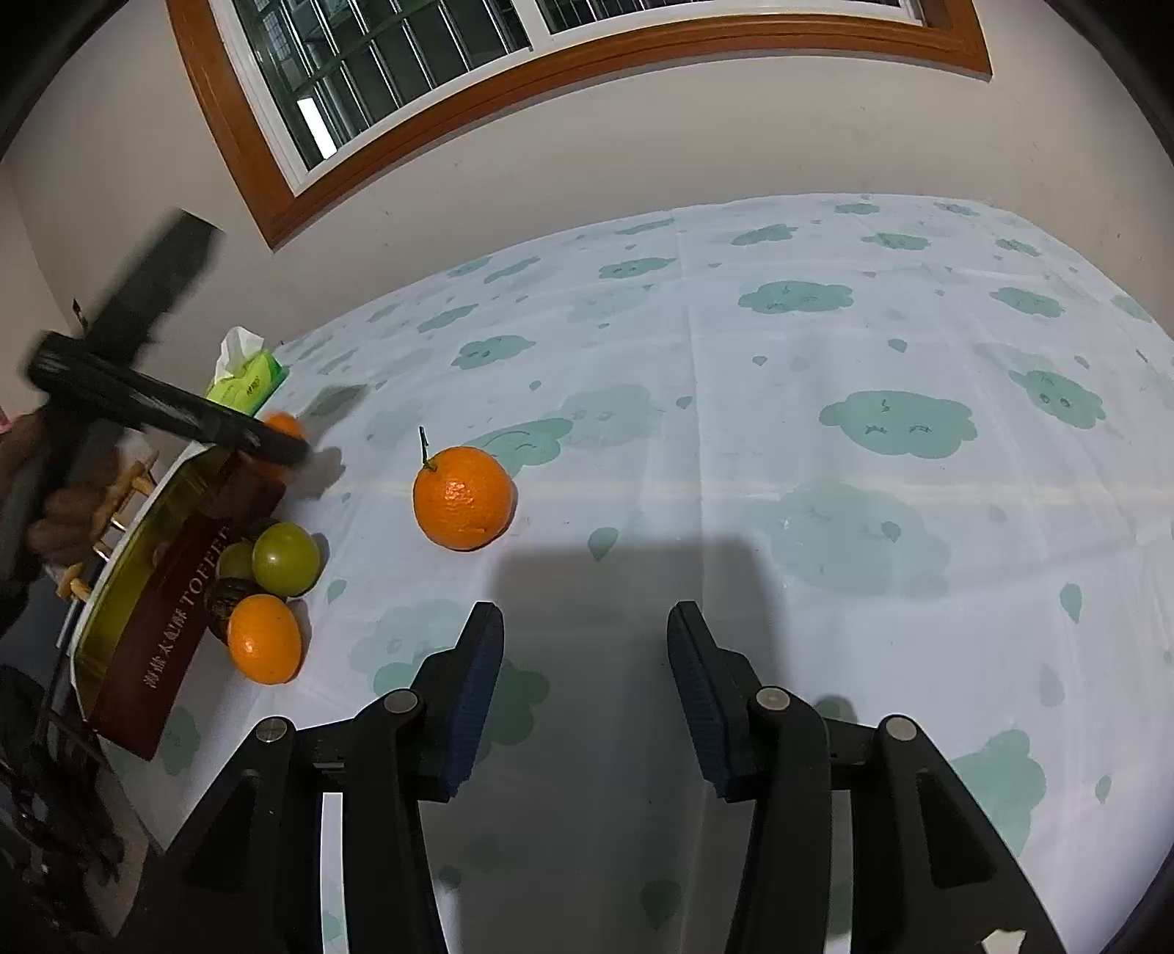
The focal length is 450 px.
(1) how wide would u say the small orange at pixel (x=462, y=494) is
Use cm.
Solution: ~4.0 centimeters
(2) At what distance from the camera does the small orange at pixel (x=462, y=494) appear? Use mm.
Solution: ~158 millimeters
